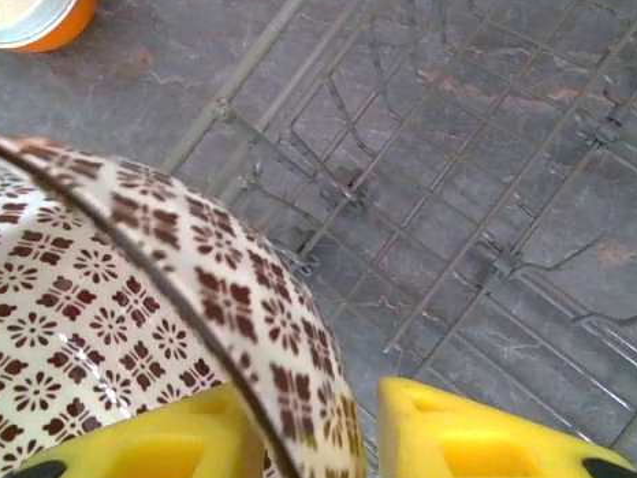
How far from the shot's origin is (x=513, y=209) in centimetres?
36.1

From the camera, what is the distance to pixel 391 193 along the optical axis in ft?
1.240

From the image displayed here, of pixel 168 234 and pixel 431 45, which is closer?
pixel 168 234

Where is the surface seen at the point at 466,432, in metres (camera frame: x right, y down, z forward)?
(0.020, 0.026, 0.073)

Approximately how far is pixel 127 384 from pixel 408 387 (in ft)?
0.254

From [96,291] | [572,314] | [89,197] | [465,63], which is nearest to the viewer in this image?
[89,197]

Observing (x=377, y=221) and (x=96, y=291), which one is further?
(x=377, y=221)

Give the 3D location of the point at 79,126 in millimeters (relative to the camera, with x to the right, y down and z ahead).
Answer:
(-196, -92, 431)

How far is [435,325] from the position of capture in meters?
0.365

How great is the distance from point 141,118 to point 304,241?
167 mm

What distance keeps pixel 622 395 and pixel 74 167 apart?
0.368 meters

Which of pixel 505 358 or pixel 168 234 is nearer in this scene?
pixel 168 234

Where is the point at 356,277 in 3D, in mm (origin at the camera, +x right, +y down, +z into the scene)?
(26, 27, 378)

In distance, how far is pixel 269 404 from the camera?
61 mm

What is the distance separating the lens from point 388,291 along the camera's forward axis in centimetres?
37.2

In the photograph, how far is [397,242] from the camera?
374mm

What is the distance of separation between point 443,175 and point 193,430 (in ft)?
1.055

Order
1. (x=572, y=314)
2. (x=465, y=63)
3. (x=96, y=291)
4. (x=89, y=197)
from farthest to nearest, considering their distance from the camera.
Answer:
(x=465, y=63), (x=572, y=314), (x=96, y=291), (x=89, y=197)

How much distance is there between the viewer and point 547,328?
351 millimetres

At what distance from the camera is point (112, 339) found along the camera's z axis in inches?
5.14

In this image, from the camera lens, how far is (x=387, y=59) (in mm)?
386
